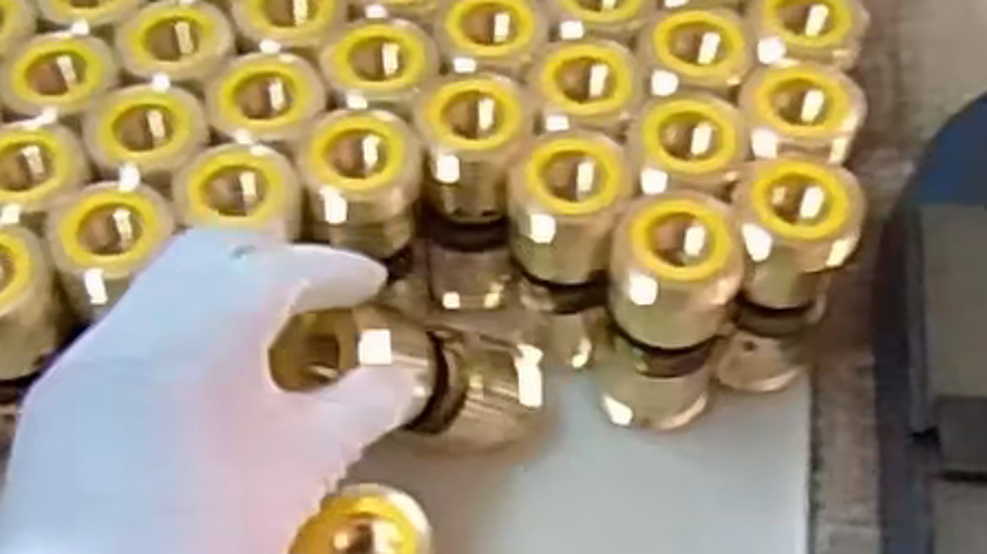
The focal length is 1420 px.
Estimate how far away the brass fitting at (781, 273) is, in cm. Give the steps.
Edge pixels: (804, 157), (778, 390)
True size ≈ 8.1 cm
Size in the image = √((804 − 778)² + (390 − 157)²) = 234 px
Depth = focal length × true size ÷ size in the image = 1420 × 8.1 ÷ 234 = 49.2 cm
